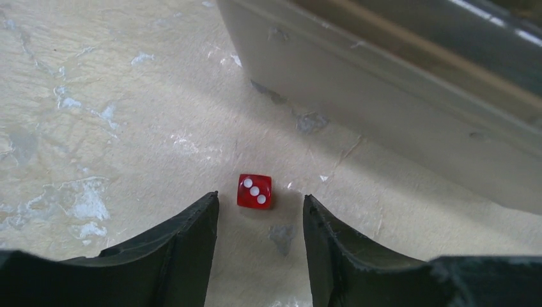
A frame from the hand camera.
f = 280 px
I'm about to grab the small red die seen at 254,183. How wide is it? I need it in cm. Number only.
1.7
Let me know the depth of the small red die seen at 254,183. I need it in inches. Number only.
5.6
